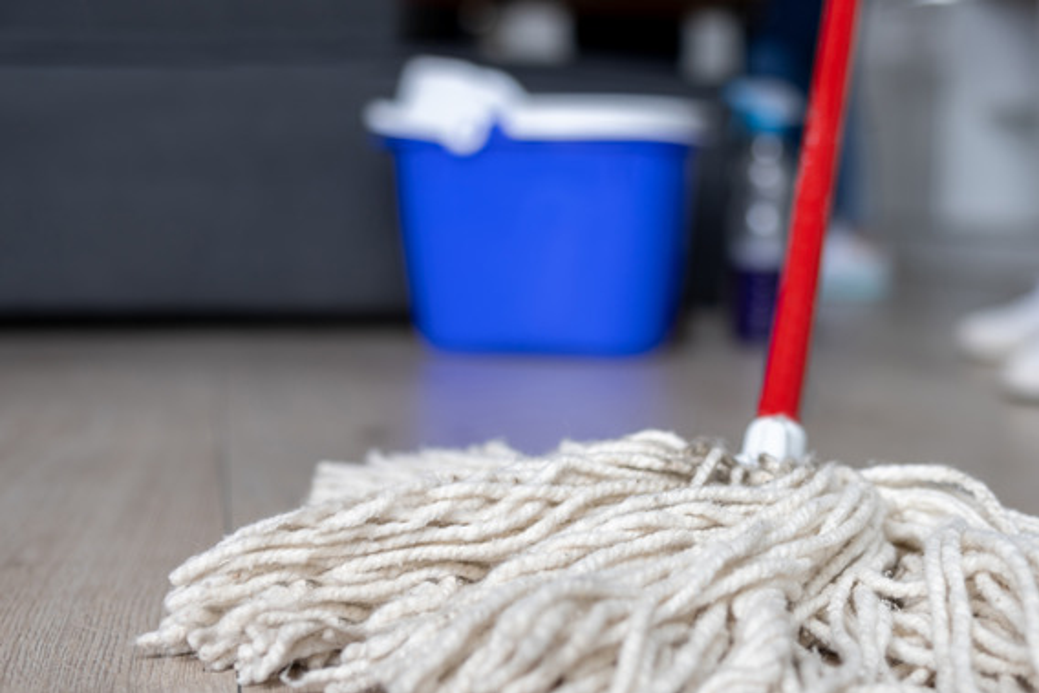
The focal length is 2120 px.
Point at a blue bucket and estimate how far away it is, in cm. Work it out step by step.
Location: (547, 229)
Endpoints: (408, 255), (686, 203)
Size in pixels = √((686 - 408)² + (255 - 203)²) = 283 px
Real size ≈ 32.1 cm
Distance = focal length × real size / size in pixels = 2120 × 32.1 / 283 = 240.5 cm
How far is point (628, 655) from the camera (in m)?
1.267
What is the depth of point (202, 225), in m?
2.553
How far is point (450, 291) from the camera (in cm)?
242.5
